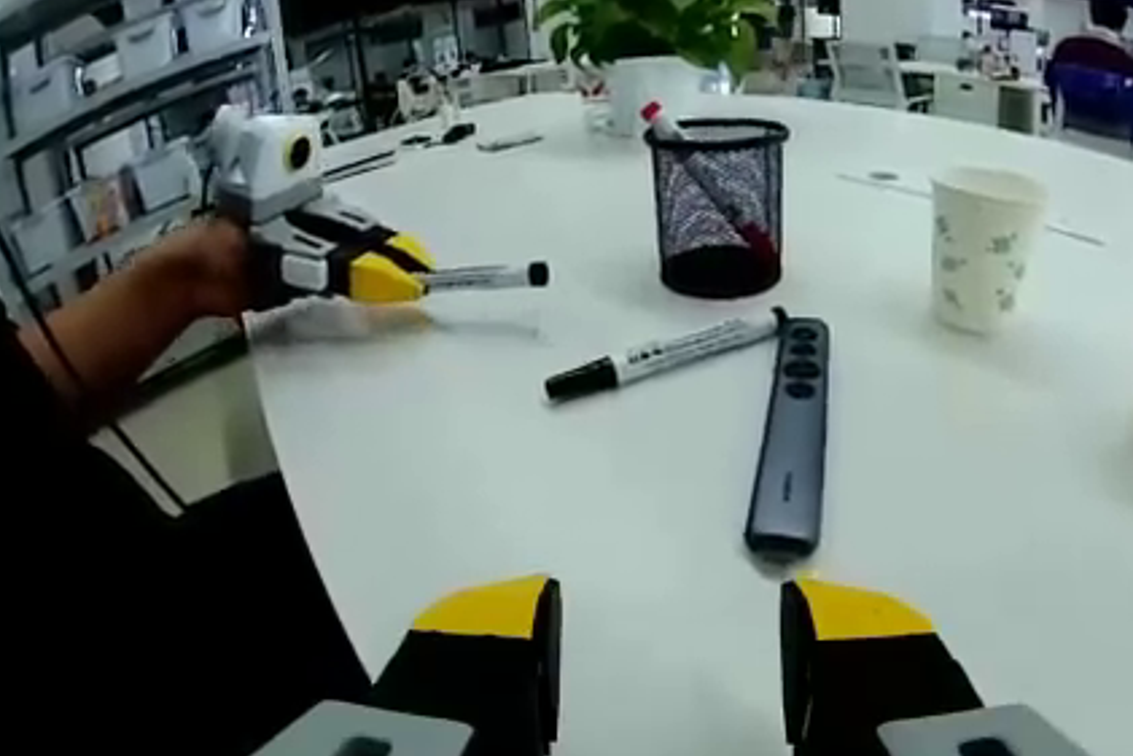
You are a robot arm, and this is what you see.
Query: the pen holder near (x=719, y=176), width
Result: Roughly 0.073 m
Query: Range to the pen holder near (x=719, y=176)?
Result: Roughly 0.313 m
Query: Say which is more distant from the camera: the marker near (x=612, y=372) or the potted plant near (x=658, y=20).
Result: The potted plant
